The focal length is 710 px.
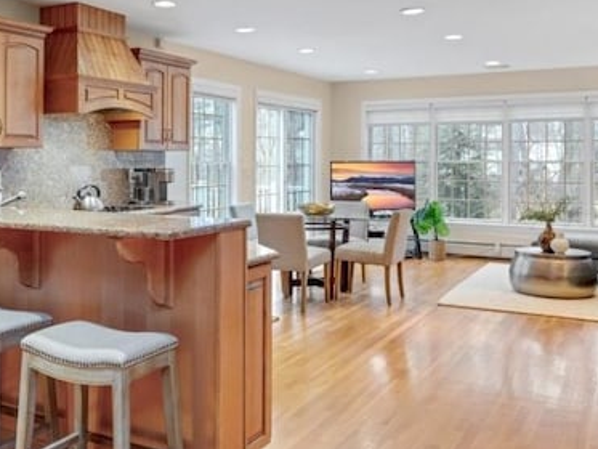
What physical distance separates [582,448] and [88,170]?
166 inches

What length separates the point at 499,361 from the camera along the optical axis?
4.89m

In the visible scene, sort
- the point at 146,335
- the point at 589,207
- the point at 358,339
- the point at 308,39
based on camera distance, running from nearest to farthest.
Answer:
the point at 146,335
the point at 358,339
the point at 308,39
the point at 589,207

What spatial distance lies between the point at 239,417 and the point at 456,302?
4.41m

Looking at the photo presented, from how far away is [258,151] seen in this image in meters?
8.75

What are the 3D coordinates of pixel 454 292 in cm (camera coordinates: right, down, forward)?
(153, 68, 732)

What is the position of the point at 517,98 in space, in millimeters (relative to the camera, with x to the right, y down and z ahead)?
(2874, -1679, 9817)

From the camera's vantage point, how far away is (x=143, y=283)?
2752mm

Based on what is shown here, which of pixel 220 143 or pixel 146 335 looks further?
pixel 220 143

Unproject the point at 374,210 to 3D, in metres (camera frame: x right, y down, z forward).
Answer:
(1.03, -0.19, 10.03)

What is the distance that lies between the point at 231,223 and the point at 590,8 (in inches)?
175

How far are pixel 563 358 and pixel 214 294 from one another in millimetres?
3239

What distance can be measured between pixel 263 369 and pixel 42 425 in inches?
39.3

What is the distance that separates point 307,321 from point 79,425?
3.26 meters

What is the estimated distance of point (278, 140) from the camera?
9349 mm

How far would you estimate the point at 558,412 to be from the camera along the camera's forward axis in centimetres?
392

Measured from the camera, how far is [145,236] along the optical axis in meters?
2.34

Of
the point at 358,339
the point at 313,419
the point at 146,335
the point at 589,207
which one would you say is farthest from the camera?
the point at 589,207

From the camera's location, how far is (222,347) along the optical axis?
2595 mm

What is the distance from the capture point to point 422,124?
10450mm

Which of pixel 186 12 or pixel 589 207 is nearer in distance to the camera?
pixel 186 12

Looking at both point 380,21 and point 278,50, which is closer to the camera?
point 380,21

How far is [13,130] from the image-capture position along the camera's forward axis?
4774 millimetres
